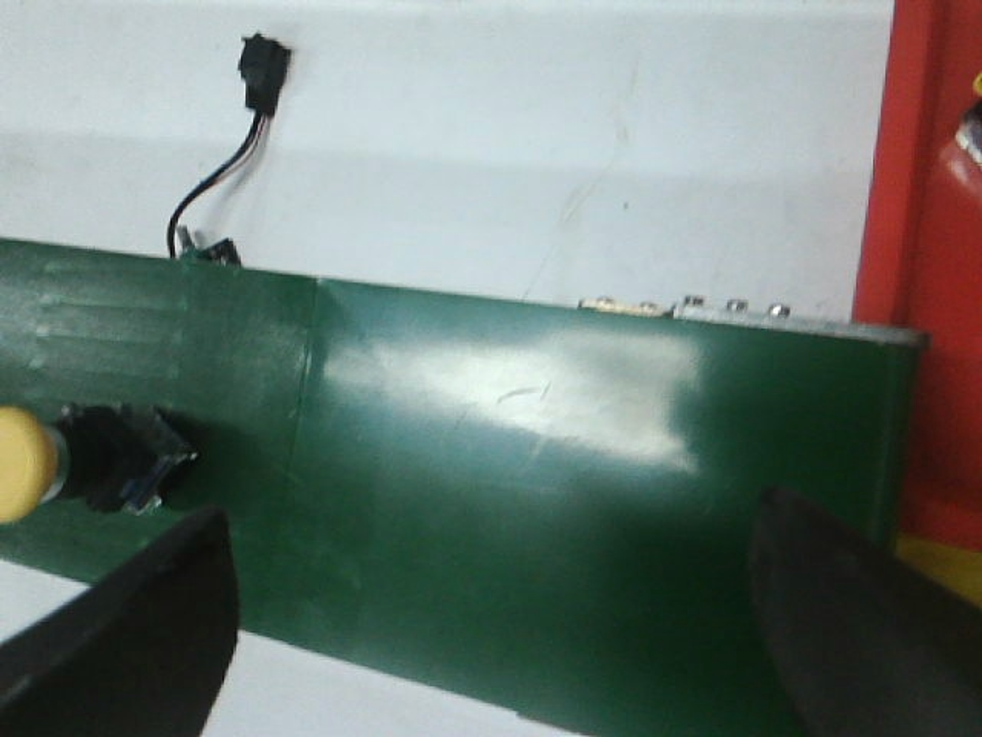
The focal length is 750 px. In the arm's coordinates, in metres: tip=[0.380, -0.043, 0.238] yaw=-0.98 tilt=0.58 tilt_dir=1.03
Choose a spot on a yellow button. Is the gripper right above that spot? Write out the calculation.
Yellow button: at (28, 453)
Spot straight below the gripper: (622, 507)
Gap right in the picture ≈ -0.189 m
Gap up in the picture ≈ 0.023 m
Picture right, in the arm's axes = (cos(yaw), sin(yaw)) = (cos(-0.98), sin(-0.98)) = (0.557, -0.830)
Picture up, in the arm's axes = (-sin(yaw), cos(yaw)) = (0.830, 0.557)
Move = gap right × picture right + gap up × picture up = -0.189 × (0.557, -0.830) + 0.023 × (0.830, 0.557) = (-0.086, 0.170) m
Goal = tip + move = (0.380, -0.043) + (-0.086, 0.170) = (0.294, 0.127) m
Distance to move = √((-0.086)² + 0.170²) = 0.191 m
Lined up (within 0.02 m)? 0.191 ≥ 0.02, so no
